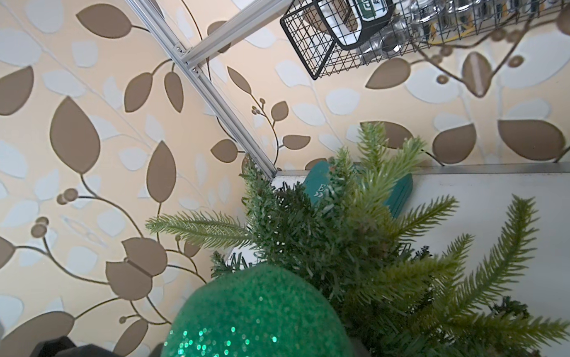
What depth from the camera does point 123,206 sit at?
637 mm

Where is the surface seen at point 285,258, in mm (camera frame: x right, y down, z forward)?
(0, 48, 175)

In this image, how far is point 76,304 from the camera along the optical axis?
1.844 ft

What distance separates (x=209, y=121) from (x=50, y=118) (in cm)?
38.6

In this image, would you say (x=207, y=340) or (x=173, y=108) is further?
(x=173, y=108)

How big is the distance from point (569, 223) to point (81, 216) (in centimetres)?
86.2

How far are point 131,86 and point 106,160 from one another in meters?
0.18

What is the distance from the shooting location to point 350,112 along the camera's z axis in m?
0.64

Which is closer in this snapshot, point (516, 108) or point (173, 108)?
point (516, 108)

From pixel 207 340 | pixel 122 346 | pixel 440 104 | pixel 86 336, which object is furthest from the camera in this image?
pixel 122 346

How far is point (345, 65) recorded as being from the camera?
0.38m

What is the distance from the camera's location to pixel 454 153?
1.939 ft

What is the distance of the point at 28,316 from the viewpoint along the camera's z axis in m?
0.50

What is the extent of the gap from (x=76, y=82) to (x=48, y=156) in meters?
0.16

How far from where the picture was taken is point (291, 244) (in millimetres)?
177

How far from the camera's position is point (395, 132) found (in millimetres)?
621

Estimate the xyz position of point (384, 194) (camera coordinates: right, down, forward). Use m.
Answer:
(0.055, 0.009, 0.166)

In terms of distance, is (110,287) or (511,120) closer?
(511,120)

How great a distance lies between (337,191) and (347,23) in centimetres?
25.7

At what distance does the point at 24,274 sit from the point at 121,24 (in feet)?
1.84

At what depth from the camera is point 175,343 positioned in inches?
2.86

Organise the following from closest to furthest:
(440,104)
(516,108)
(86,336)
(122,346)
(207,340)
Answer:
1. (207,340)
2. (516,108)
3. (440,104)
4. (86,336)
5. (122,346)

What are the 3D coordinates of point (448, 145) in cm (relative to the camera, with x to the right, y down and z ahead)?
(30.7, -5.5, 58.5)
